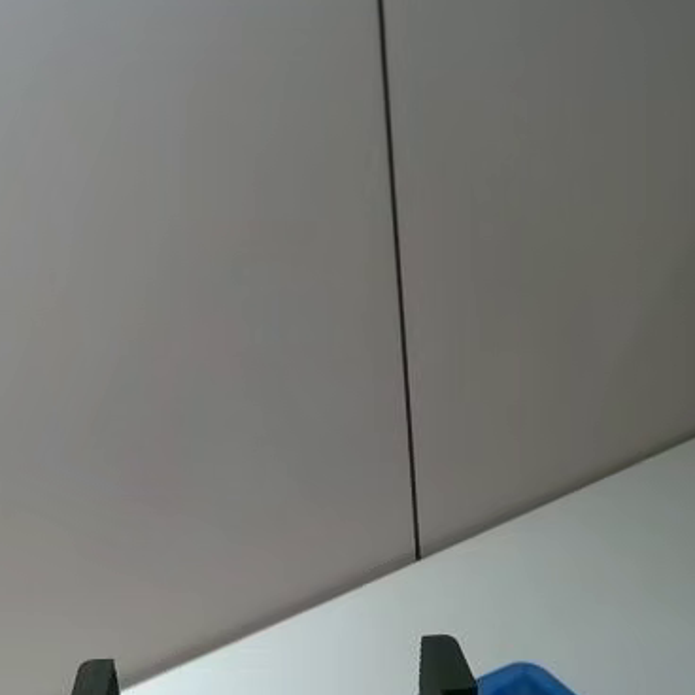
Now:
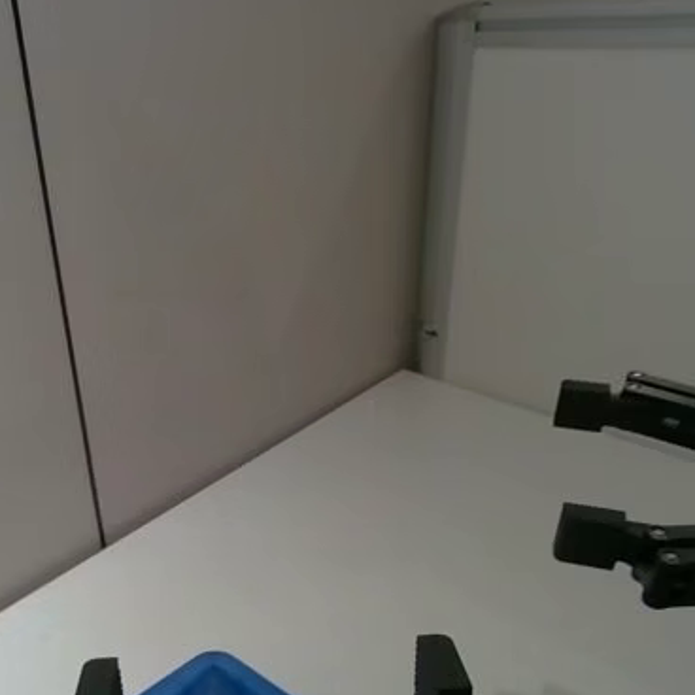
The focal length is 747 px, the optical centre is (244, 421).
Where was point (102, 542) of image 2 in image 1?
[417, 555]
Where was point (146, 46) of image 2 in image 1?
[497, 96]
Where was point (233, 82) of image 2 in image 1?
[581, 119]
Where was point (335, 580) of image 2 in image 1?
[661, 623]
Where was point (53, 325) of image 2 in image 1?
[394, 351]
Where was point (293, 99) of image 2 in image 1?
[646, 128]
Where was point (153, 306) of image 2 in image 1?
[486, 336]
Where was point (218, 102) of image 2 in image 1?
[564, 140]
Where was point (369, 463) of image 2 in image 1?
out of view
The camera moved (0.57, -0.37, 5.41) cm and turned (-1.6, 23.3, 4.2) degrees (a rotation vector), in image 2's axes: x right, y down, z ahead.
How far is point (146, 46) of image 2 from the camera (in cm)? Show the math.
Match in image 1: (497, 96)
Lens distortion: small
With the camera's turn undone = (497, 96) rotated by (1.6, -23.3, -4.2) degrees = (161, 80)
Shift in y = 80 - 46 = 34 px
Pixels from centre = 80 - 421 = -341 px
Depth = (focal length * move down - pixels from centre * move ahead) / shift = (747 * (-0.37) - (-341) * 5.41) / 34 = (-276.39 - (-1844.81)) / 34 = 1568.42 / 34 = 46.1 cm
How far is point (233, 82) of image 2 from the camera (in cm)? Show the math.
Match in image 1: (581, 119)
Lens distortion: small
With the camera's turn undone = (581, 119) rotated by (1.6, -23.3, -4.2) degrees = (237, 109)
Shift in y = 109 - 82 = 27 px
Pixels from centre = 109 - 421 = -312 px
Depth = (focal length * move down - pixels from centre * move ahead) / shift = (747 * (-0.37) - (-312) * 5.41) / 27 = (-276.39 - (-1687.92)) / 27 = 1411.53 / 27 = 52.3 cm
